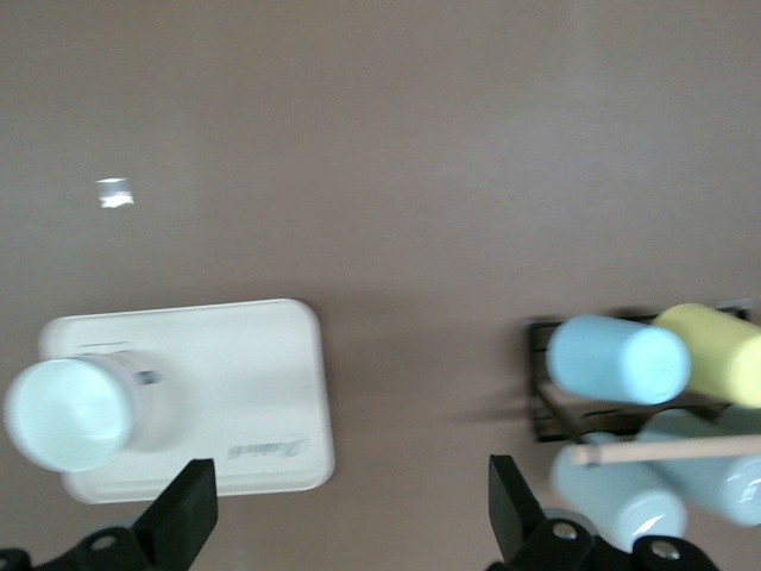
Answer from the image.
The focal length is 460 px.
To line the gripper up with the yellow cup at <722, 344>, it should move 264 millimeters right and 6 millimeters up.
In this image, the depth of the light blue cup at <601, 357> is roughly 363 millimeters.
The side offset from the fingertips to the light blue cup at <601, 357> works out to 182 millimeters right.
The approach-axis offset between the TCP and the yellow cup at <722, 344> is 180 millimeters.
